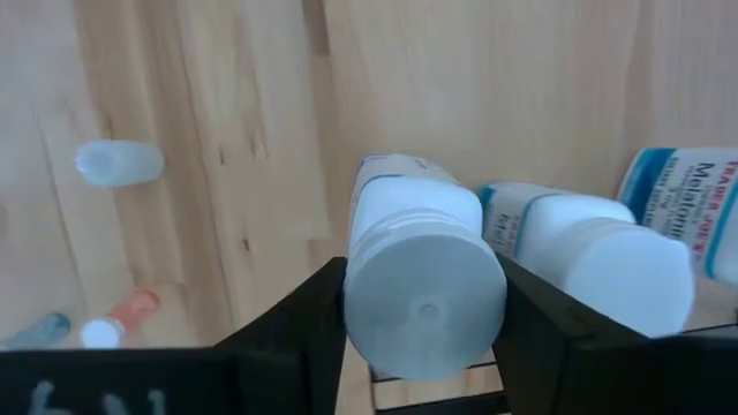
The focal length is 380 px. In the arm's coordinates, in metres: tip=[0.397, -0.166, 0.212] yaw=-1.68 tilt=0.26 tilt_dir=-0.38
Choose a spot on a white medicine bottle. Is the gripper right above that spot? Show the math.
White medicine bottle: pixel (422, 295)
Spot straight below the gripper: (408, 273)
Offset right in the image ≈ 0.000 m
Offset up in the image ≈ 0.002 m
Image right, in the arm's axes = (cos(yaw), sin(yaw)) = (cos(-1.68), sin(-1.68)) = (-0.109, -0.994)
Image up, in the arm's axes = (-sin(yaw), cos(yaw)) = (0.994, -0.109)
Move = offset right × image right + offset up × image up = 0.000 × (-0.109, -0.994) + 0.002 × (0.994, -0.109) = (0.002, 0.000) m
Target = tip + move = (0.397, -0.166) + (0.002, 0.000) = (0.399, -0.166) m
Length of the move = √(0.002² + 0.000²) = 0.002 m
Lined up (within 0.02 m)? 0.002 < 0.02, so yes
